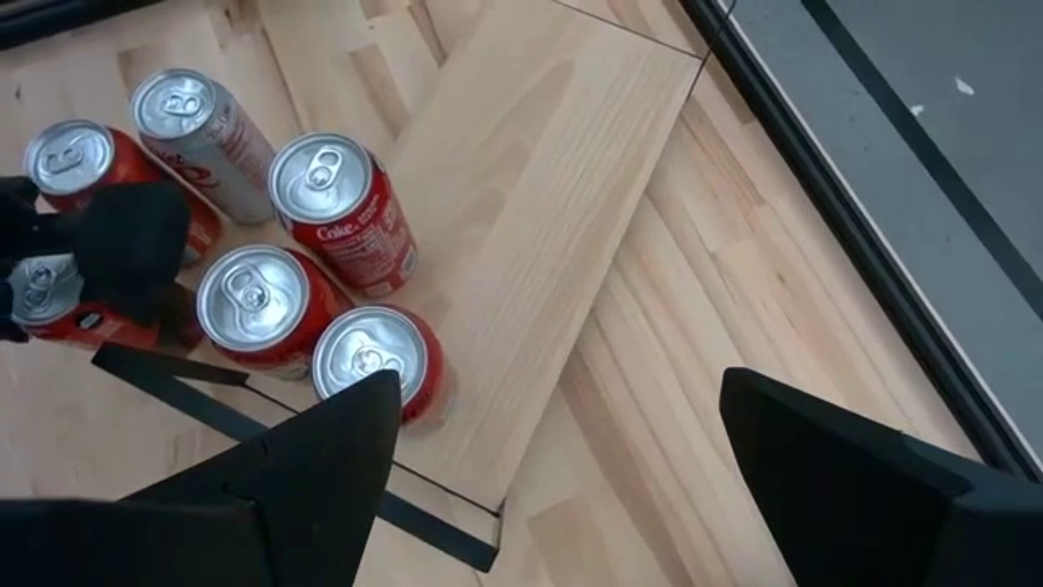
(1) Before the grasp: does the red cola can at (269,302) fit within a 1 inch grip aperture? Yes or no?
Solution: No
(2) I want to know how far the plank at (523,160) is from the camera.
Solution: Approx. 42.5 centimetres
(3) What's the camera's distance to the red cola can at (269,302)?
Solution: Approx. 26.0 centimetres
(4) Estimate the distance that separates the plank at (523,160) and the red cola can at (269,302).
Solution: Approx. 23.6 centimetres
